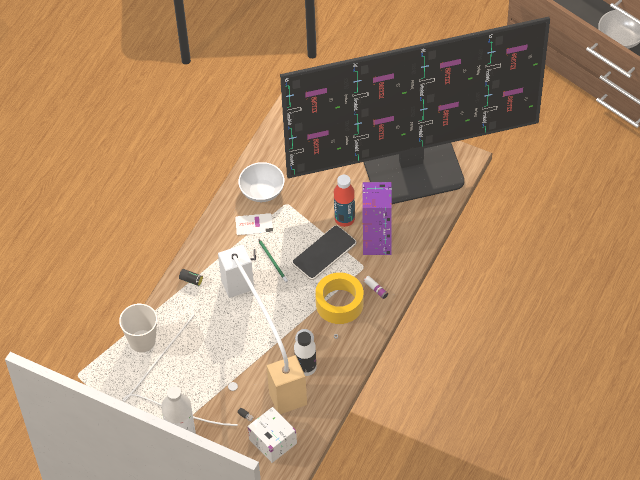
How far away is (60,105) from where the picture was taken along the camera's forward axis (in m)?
5.807

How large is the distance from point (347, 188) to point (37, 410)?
924mm

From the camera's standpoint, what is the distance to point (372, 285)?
450.8 centimetres

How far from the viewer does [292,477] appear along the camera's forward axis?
4255mm

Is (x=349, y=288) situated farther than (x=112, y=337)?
No

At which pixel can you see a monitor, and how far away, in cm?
(414,106), 449.5 cm

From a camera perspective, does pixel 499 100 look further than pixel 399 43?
No

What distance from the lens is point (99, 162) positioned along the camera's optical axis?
568.5 cm

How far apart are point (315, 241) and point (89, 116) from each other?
1417 mm

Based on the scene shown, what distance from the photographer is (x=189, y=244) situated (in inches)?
181.28

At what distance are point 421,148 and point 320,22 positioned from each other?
141.8cm

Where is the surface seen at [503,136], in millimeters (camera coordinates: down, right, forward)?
(-302, 535, 5701)

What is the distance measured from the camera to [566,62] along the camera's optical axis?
5742 mm

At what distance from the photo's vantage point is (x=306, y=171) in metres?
4.595

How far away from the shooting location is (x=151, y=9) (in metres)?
6.008

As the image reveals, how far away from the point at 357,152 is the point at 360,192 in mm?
130

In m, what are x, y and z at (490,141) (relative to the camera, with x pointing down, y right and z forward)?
(-0.287, 0.497, 5.693)

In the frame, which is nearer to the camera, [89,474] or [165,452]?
[165,452]
